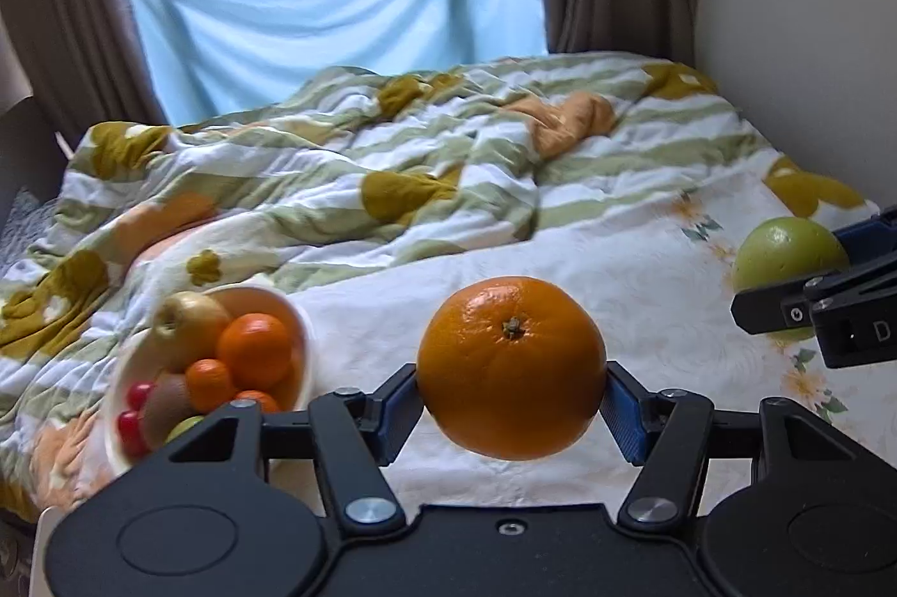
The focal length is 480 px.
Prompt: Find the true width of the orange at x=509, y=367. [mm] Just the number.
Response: 52

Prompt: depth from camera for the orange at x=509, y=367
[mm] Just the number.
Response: 118

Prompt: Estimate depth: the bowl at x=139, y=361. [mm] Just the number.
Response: 298

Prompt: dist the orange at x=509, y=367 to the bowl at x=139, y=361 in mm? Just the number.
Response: 358

